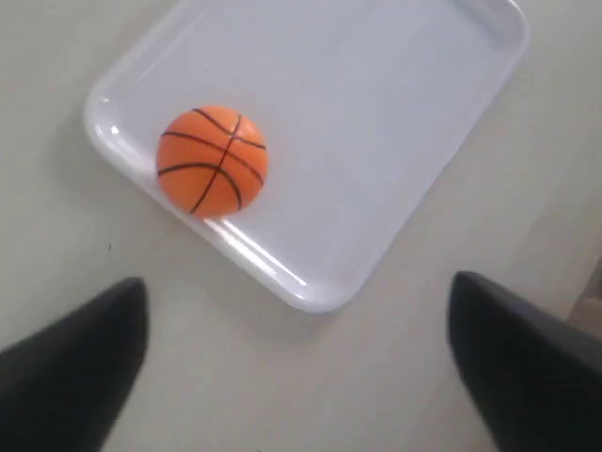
**Question:** The white tray located at (395,113) — depth? Measure in m. A rough figure will do. Tell me briefly.
**Answer:** Somewhere near 0.31 m.

**Question:** Where along the depth axis is the orange ball located at (212,161), counting from the camera? Measure in m. A rough figure will do. Tell me briefly.
**Answer:** 0.23 m or so.

**Question:** closer one? point (274,178) / point (245,145)
Tell me briefly.
**Answer:** Point (245,145), it seems.

